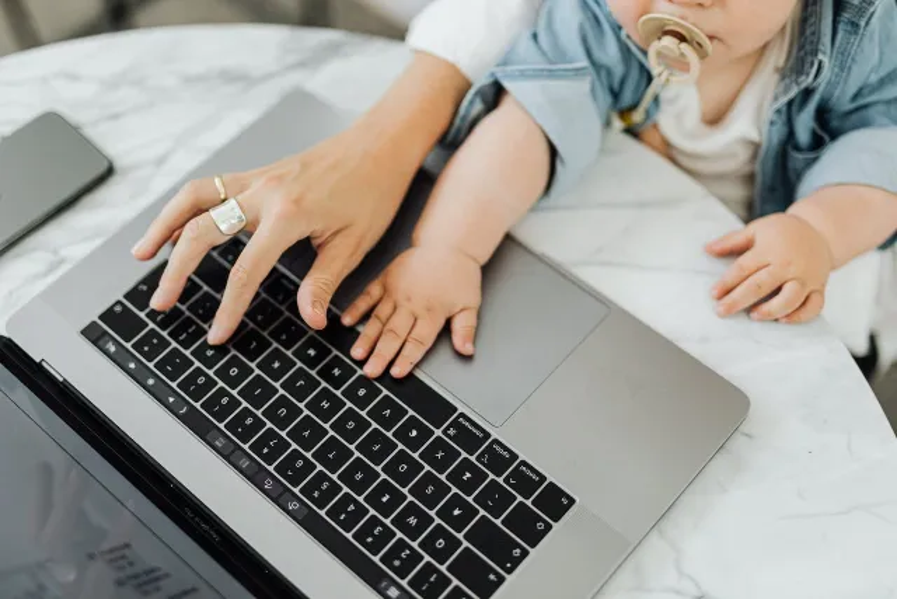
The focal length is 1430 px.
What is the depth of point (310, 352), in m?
0.734
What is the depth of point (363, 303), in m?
0.746
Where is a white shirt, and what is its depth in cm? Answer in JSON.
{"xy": [726, 136], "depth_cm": 83.9}
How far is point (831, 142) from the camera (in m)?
0.810
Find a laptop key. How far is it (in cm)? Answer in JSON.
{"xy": [496, 544], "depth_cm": 68.4}
